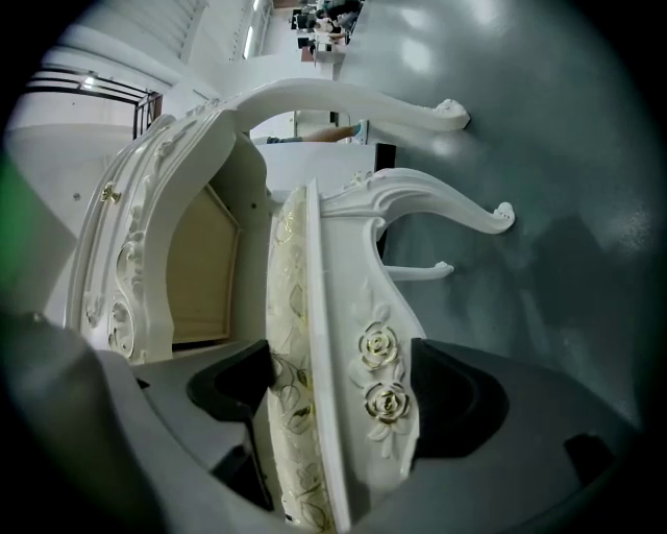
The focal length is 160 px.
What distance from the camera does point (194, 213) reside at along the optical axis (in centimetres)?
25.6

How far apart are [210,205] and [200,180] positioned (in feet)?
0.710

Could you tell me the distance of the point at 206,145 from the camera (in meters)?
0.125

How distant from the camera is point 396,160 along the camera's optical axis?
59.5 cm

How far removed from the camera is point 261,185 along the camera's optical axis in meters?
0.405

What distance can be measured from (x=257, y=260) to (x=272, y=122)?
3335mm

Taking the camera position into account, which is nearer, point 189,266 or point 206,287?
point 189,266

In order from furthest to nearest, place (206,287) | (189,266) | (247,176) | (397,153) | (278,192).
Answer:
(397,153) > (278,192) > (247,176) > (206,287) > (189,266)

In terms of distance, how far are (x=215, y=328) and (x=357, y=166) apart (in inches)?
30.40

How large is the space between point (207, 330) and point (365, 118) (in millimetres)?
1533

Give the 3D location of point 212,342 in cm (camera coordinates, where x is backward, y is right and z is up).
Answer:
(-28.1, -27.9, -17.5)

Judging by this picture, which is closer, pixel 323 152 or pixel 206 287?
pixel 206 287

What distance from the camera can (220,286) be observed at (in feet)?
1.098

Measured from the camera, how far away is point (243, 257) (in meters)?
0.415

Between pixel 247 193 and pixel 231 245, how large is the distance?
15.7 cm

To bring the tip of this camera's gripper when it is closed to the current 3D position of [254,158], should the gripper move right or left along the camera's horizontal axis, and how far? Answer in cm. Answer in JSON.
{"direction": "left", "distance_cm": 19.4}

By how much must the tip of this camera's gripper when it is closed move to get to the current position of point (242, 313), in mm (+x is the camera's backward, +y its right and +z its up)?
(-253, -232, -71)

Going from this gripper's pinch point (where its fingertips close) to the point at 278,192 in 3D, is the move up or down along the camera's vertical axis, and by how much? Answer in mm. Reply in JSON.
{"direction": "up", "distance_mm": 291}

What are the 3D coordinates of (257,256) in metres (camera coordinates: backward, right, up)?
(-0.432, -0.227, 0.026)

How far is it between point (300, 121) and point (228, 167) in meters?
2.826

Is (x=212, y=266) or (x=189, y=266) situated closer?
(x=189, y=266)

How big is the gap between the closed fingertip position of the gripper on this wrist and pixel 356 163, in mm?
739

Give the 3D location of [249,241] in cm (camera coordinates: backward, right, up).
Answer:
(-43.9, -26.0, 7.1)

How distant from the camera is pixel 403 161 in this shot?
51.8cm

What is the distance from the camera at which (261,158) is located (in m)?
0.337

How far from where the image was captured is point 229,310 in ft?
1.139

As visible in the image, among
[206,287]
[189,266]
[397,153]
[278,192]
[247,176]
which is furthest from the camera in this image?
[397,153]
